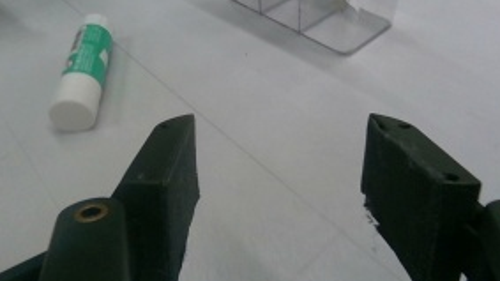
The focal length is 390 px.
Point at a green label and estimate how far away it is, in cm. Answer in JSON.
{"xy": [87, 68], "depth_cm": 23.5}
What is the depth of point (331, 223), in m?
0.177
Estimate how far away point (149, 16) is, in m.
0.319
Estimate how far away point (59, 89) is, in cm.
22.1
